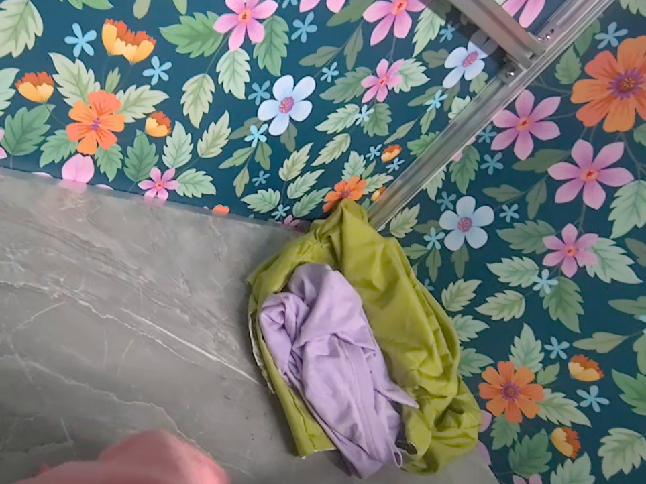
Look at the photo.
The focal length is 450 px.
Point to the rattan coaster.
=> not in frame
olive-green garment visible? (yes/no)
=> yes
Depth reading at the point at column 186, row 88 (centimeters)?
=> 55.5 cm
